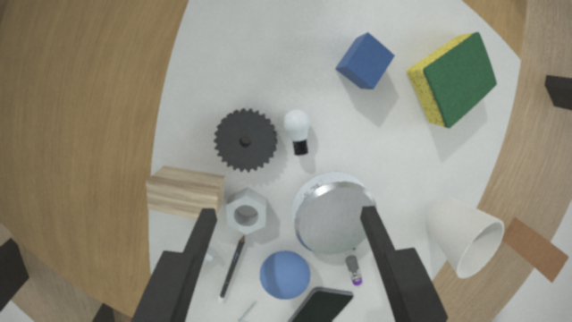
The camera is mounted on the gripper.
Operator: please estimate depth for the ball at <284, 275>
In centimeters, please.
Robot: 21.2 centimeters.
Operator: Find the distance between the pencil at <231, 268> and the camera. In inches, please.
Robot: 10.1 inches.
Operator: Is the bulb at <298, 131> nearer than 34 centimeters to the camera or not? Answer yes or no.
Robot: Yes.
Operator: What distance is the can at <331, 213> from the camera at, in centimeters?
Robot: 20.9 centimeters.
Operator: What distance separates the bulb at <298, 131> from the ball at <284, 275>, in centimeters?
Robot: 14.0 centimeters.
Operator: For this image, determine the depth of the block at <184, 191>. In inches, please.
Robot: 7.2 inches.
